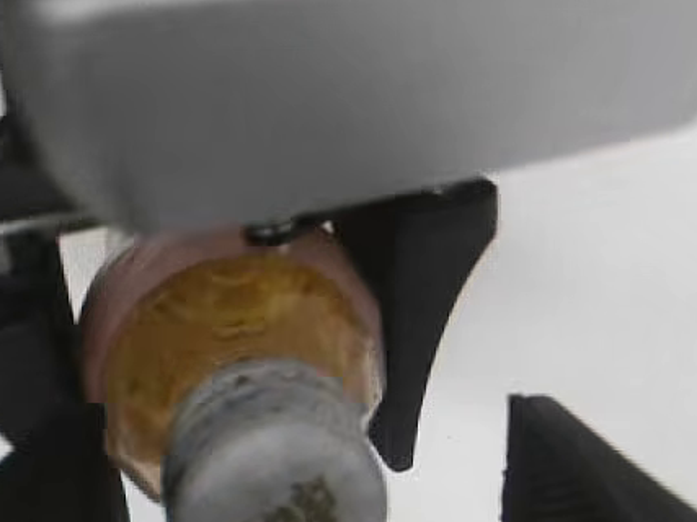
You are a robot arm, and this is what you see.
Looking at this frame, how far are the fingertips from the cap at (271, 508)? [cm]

About 1.9 cm.

